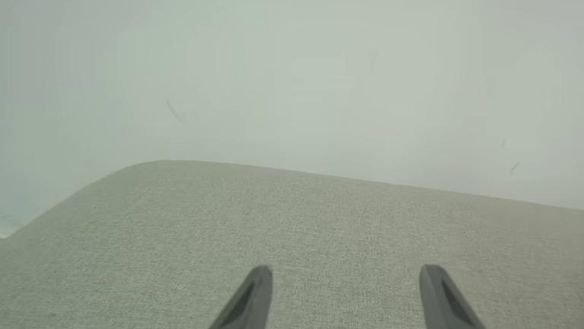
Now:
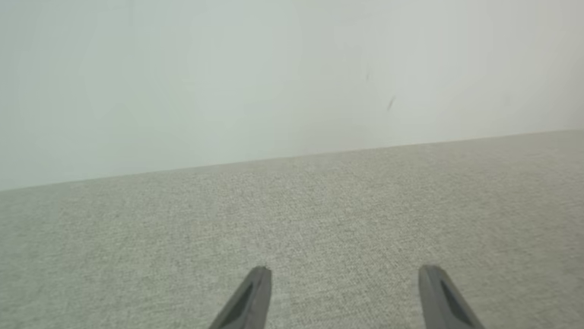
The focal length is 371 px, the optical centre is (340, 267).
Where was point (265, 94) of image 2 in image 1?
[432, 146]
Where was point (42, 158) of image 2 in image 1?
[289, 154]
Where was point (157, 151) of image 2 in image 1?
[353, 166]
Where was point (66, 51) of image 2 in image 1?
[327, 98]
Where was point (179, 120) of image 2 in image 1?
[373, 151]
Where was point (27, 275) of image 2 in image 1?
[326, 211]
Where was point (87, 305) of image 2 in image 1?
[355, 229]
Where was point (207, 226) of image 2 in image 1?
[400, 214]
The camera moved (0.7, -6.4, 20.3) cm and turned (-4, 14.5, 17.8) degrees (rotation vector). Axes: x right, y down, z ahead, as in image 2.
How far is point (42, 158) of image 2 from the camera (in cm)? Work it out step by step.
In image 1: (289, 154)
Lens distortion: too large to triangulate
Depth ≈ 37.7 cm
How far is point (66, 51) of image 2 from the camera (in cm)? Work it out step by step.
In image 1: (327, 98)
Lens distortion: too large to triangulate
Depth ≈ 33.8 cm
